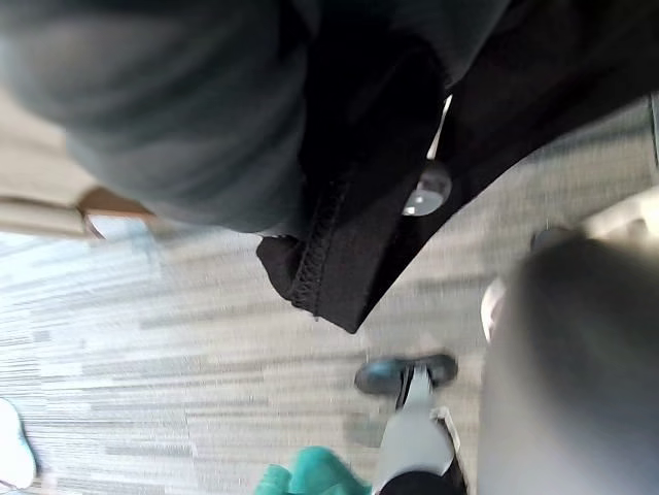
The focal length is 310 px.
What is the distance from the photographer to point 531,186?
0.555 metres

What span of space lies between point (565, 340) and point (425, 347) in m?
0.545

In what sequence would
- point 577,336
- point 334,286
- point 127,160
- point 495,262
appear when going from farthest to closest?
point 495,262, point 577,336, point 334,286, point 127,160

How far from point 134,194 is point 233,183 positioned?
0.071ft

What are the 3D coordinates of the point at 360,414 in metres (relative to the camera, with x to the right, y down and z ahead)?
(0.088, 0.340, 0.686)

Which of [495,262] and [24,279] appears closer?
[495,262]

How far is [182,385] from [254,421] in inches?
8.29

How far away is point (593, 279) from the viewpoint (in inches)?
5.48

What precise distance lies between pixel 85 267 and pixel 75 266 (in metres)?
0.037

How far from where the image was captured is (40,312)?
2.971 ft

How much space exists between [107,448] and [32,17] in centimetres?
115.2

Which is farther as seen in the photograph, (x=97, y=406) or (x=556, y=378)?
(x=97, y=406)

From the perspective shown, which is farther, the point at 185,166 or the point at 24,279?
the point at 24,279

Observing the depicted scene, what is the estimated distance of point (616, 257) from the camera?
0.479 ft

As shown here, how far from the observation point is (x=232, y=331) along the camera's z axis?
751mm

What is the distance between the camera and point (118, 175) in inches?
2.47

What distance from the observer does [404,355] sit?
64.8 cm

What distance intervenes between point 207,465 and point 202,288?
46.0cm

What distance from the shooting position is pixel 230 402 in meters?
0.768

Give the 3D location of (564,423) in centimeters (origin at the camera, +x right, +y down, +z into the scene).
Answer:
(8.2, 5.5, 10.4)

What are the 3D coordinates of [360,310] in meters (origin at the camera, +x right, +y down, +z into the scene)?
(0.012, 0.016, 0.095)

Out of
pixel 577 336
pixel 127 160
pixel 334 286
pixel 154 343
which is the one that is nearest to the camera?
pixel 127 160

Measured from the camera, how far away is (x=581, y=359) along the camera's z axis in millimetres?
114
